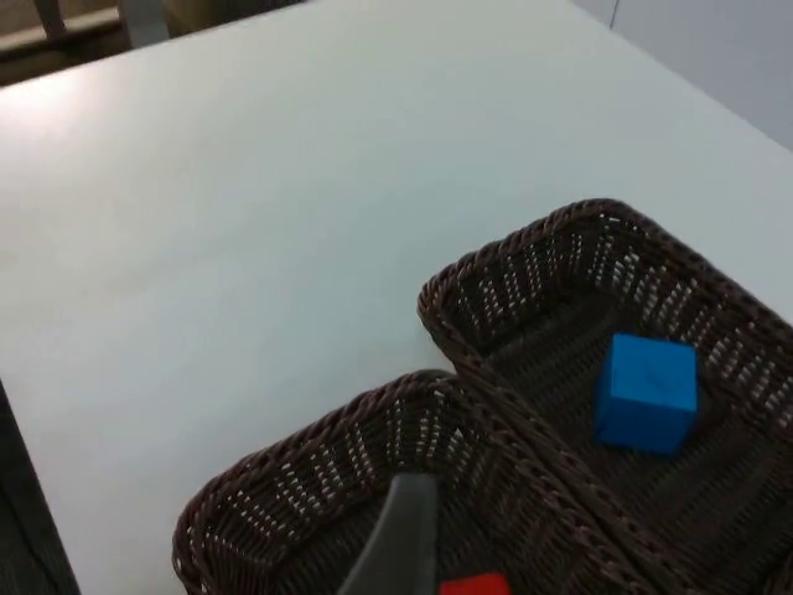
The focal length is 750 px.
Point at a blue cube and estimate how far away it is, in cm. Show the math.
Pixel: (646, 409)
Opposite edges: (638, 449), (657, 341)
Size in pixels = sqrt((657 - 638)**2 + (449 - 341)**2) = 110 px
Real size ~ 6.8 cm
Distance from the camera = focal length * real size / size in pixels = 750 * 6.8 / 110 = 46.4 cm
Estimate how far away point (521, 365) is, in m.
0.519
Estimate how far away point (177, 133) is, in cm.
69.6
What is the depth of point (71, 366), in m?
0.525
